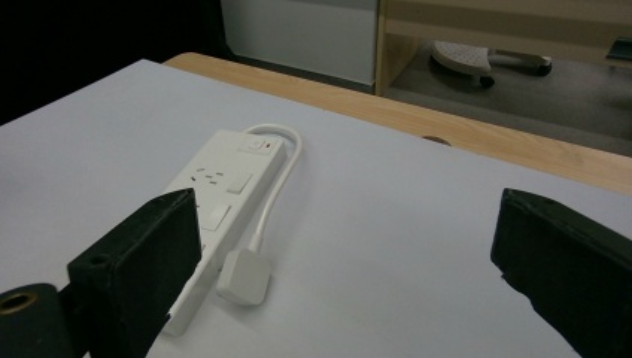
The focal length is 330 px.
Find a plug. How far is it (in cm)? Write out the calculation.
Pixel: (245, 276)
Endpoints: (237, 301), (253, 252)
Size in pixels = sqrt((253 - 237)^2 + (301 - 252)^2) = 52 px
Real size ≈ 3.7 cm
Distance = focal length * real size / size in pixels = 330 * 3.7 / 52 = 23.5 cm
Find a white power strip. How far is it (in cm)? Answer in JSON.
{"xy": [231, 170], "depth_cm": 32.8}
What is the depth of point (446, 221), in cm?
29.6
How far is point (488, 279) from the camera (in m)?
0.252
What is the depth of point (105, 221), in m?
0.323
